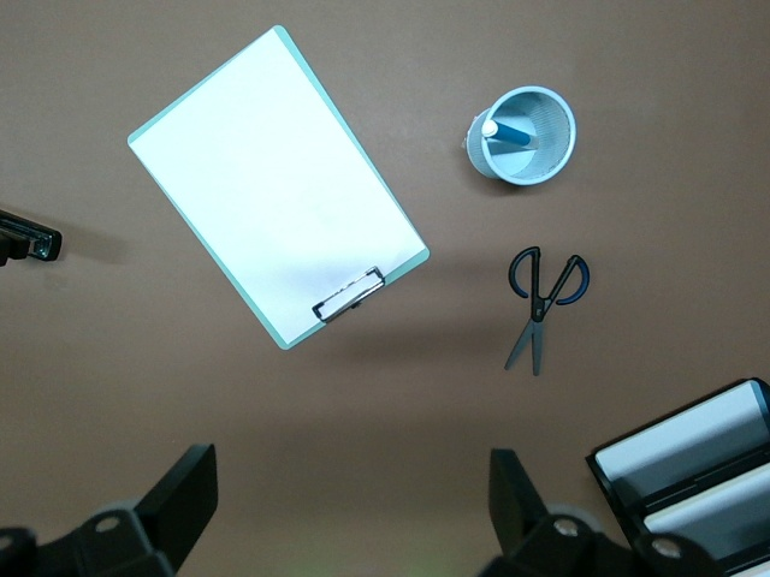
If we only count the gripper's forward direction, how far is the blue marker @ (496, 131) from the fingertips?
Approx. 28.0 centimetres.

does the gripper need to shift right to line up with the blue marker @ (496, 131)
Yep.

